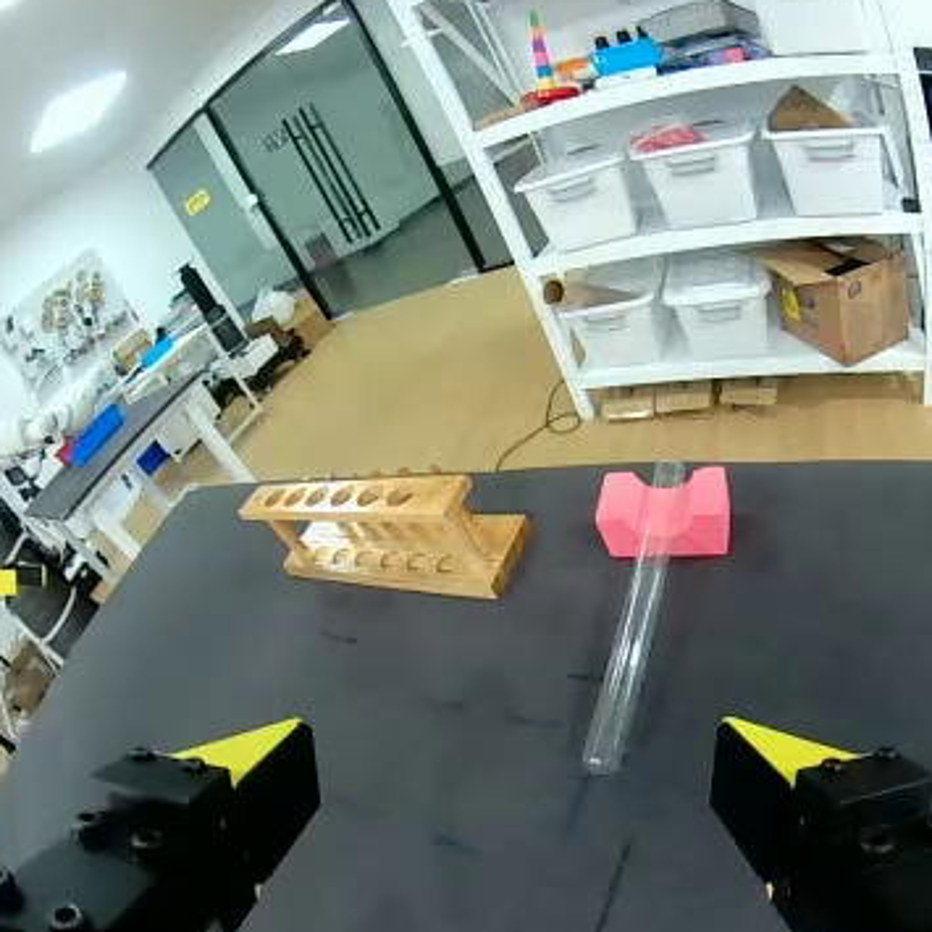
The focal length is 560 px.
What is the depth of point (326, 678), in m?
0.39
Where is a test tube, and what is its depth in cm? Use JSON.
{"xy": [623, 683], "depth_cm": 30.0}
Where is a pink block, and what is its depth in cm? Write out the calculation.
Pixel: (691, 513)
Endpoints: (596, 514), (728, 510)
Span in the image = √((728 - 596)² + (514 - 510)²) = 132 px
Actual span ≈ 8.2 cm
Distance = focal length · actual span / span in the image = 560 · 8.2 / 132 = 34.8 cm
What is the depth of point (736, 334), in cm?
141.8
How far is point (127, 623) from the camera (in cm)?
57.4
